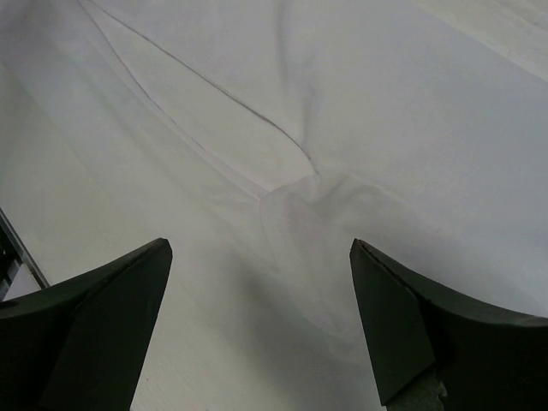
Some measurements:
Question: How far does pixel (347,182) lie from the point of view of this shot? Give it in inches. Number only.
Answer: 8.0

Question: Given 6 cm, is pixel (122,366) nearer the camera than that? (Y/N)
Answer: N

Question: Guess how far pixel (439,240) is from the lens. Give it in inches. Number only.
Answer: 7.2

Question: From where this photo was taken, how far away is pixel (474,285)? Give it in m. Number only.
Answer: 0.175

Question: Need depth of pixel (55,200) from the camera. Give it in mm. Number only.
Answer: 320

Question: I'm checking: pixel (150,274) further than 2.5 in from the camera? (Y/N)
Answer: Y

